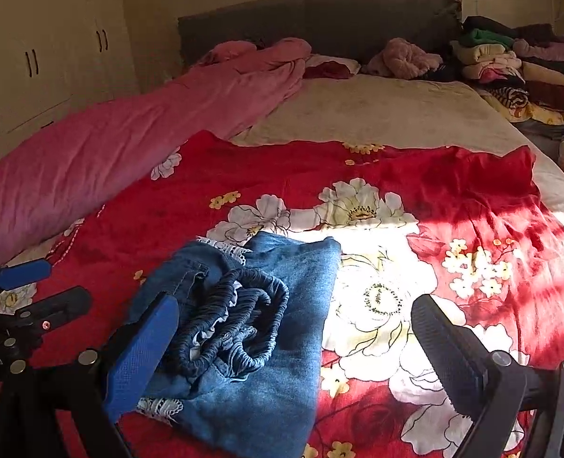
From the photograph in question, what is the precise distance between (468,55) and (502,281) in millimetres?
1601

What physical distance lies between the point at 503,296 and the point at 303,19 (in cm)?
204.1

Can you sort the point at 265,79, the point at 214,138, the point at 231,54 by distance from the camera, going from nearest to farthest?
1. the point at 214,138
2. the point at 265,79
3. the point at 231,54

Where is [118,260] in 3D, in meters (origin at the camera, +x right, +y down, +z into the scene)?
(-0.248, 0.049, 0.388)

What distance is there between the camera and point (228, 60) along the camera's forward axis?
1164mm

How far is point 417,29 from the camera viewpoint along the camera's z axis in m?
1.389

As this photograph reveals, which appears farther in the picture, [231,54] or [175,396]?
[231,54]

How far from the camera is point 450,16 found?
1276 millimetres

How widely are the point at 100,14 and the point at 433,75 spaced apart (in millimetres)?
2736

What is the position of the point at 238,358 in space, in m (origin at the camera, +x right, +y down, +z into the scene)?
(-0.033, 0.096, 0.198)

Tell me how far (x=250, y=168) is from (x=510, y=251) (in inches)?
17.90

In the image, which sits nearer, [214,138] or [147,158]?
[147,158]

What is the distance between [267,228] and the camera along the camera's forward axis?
381 millimetres

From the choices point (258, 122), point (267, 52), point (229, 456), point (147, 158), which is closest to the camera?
point (229, 456)

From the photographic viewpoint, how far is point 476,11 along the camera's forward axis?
1.296m

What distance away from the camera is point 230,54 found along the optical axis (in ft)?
3.795

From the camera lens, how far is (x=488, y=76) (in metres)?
1.081

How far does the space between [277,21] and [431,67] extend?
111.1 cm

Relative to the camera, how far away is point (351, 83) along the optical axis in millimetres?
1266

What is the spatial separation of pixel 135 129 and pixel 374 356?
25.48 inches

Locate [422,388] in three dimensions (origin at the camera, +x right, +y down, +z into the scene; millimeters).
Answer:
(111, 131, 188)

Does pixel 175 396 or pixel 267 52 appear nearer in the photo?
pixel 175 396

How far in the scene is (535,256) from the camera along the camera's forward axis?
262mm
